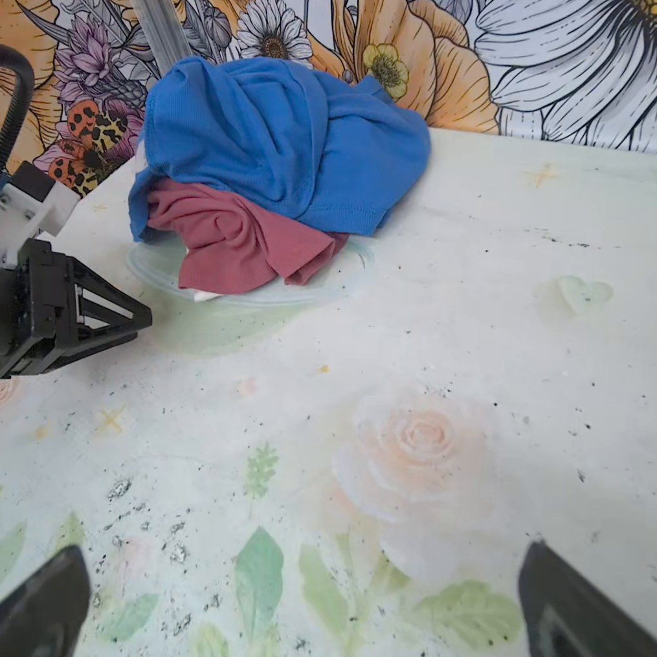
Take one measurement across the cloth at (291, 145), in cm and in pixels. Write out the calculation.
Actual size ≈ 27.4 cm
Opposite edges: (146, 149), (429, 142)
Size in pixels = √((429 − 146)² + (149 − 142)²) = 283 px
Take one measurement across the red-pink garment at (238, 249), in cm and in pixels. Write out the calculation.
Actual size ≈ 7.9 cm
Opposite edges: (226, 294), (251, 202)
Size in pixels = √((251 − 226)² + (294 − 202)²) = 95 px
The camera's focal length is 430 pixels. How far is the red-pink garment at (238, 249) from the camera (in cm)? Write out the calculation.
Depth = focal length × actual size / size in pixels = 430 × 7.9 / 95 = 35.8 cm
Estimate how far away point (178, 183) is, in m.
0.39
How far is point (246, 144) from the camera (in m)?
0.39
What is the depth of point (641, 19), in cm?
34.9
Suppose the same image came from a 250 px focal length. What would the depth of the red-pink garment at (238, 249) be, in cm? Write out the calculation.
Depth = focal length × actual size / size in pixels = 250 × 7.9 / 95 = 20.8 cm
